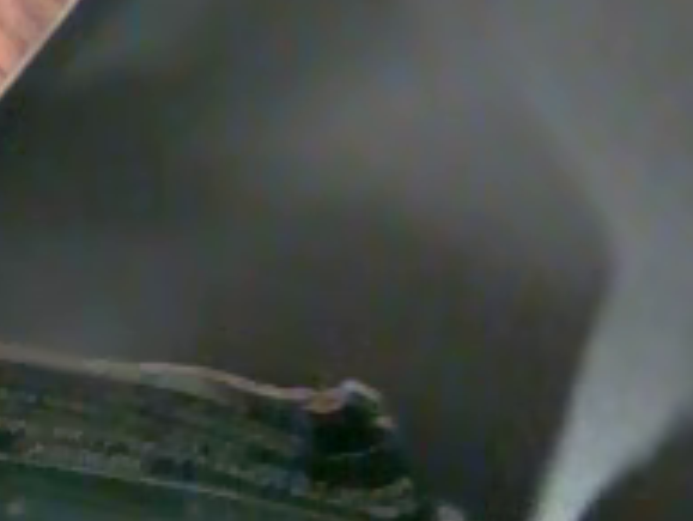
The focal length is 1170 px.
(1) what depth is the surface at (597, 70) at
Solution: ~10.6 cm.
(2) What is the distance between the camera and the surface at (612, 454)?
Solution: ~10.9 cm.
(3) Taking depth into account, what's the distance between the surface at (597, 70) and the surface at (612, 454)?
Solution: ~3.3 cm.
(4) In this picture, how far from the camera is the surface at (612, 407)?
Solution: ~10.8 cm.
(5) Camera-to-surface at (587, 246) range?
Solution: ~10.8 cm.
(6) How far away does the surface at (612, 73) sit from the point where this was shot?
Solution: ~10.6 cm.
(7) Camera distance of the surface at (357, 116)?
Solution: ~11.1 cm.
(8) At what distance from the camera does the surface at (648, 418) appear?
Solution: ~10.8 cm.
